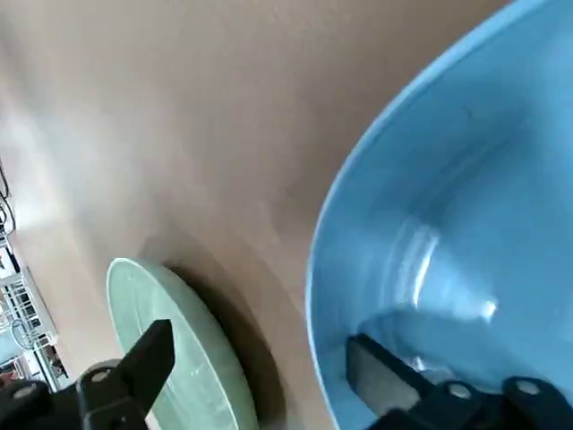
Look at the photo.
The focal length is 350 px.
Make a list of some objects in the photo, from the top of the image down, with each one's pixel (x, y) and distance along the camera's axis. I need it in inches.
- blue plastic bowl: [445, 236]; 4.4 in
- light green bowl: [206, 388]; 10.9 in

